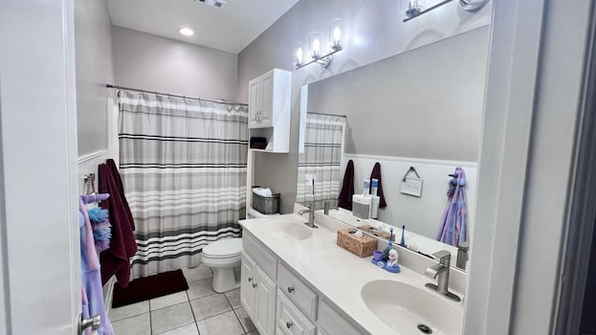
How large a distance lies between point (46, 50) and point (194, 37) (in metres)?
2.96

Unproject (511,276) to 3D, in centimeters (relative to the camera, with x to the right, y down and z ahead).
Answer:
(35, 18, 42)

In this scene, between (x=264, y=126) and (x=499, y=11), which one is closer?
(x=499, y=11)

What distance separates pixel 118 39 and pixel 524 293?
12.3ft

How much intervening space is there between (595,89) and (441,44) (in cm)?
104

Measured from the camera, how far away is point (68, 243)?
2.10 feet

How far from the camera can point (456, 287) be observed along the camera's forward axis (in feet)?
3.75

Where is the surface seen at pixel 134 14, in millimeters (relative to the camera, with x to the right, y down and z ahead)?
(-1657, -1545, 2525)

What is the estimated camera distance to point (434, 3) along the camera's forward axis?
1.20 m

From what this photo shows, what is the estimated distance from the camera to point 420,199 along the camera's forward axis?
4.44 feet

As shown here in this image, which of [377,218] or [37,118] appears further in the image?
[377,218]

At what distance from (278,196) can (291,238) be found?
803 mm

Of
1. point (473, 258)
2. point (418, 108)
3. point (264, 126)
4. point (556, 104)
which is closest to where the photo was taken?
point (556, 104)

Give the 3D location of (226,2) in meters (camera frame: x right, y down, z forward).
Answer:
(-0.65, -1.49, 2.25)

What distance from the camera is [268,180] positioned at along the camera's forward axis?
279cm

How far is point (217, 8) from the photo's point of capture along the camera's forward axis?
234 centimetres

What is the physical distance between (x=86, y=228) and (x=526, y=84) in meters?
1.26

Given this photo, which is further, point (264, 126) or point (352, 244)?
point (264, 126)

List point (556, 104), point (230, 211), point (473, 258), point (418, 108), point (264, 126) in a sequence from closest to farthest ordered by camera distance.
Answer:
point (556, 104) < point (473, 258) < point (418, 108) < point (264, 126) < point (230, 211)

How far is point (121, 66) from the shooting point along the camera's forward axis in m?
2.85

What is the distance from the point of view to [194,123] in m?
2.71

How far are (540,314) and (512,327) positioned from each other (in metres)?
0.05

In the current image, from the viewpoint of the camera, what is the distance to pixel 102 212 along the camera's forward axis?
1.08 m
